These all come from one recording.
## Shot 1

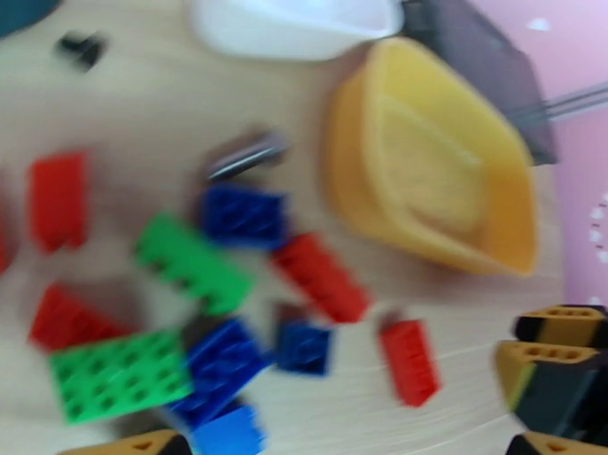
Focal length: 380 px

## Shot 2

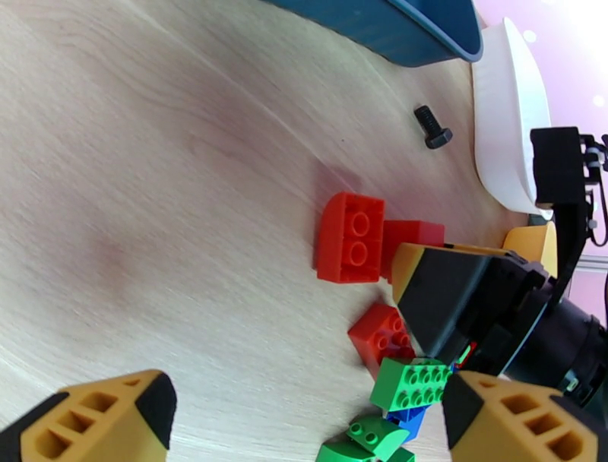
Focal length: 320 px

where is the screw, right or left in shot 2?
Right.
